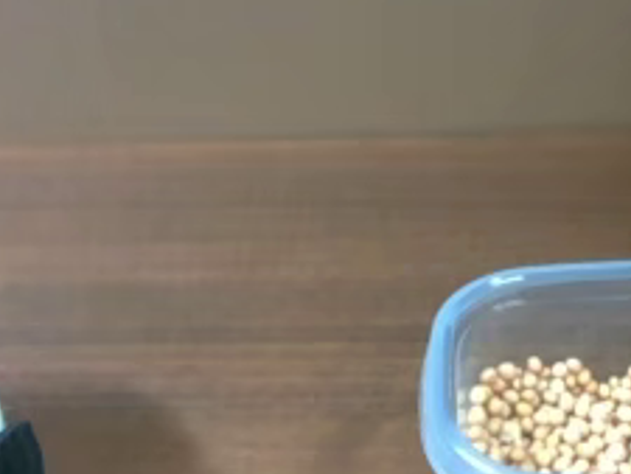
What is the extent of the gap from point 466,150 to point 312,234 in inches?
5.51

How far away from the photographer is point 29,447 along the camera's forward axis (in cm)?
10.2

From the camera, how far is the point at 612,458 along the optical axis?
0.316 meters

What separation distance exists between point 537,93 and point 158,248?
0.881 feet

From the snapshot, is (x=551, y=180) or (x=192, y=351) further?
(x=551, y=180)

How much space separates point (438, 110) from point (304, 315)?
0.224m

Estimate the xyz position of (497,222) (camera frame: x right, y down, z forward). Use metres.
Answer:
(0.105, -0.008, 0.515)

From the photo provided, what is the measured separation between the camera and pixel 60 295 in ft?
1.637

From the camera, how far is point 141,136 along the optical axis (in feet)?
2.167

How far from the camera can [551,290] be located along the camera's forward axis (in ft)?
1.093

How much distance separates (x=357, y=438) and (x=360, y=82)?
30.3 centimetres

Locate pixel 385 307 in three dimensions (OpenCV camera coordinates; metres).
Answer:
(0.036, 0.034, 0.456)

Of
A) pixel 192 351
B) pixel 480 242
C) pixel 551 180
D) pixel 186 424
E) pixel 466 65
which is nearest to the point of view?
pixel 186 424

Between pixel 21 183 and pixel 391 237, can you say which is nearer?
pixel 391 237

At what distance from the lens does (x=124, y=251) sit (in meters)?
0.529

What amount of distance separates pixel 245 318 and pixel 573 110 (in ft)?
0.937

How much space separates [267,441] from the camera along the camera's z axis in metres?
0.386

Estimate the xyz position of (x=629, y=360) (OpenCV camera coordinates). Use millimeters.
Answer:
(121, 48, 341)

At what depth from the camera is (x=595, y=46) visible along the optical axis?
22.96 inches

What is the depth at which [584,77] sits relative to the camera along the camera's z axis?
595 millimetres

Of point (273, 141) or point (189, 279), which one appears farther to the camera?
point (273, 141)

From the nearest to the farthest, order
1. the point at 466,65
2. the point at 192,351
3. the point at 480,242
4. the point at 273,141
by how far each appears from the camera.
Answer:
the point at 192,351 < the point at 480,242 < the point at 466,65 < the point at 273,141

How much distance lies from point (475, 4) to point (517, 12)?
28 millimetres
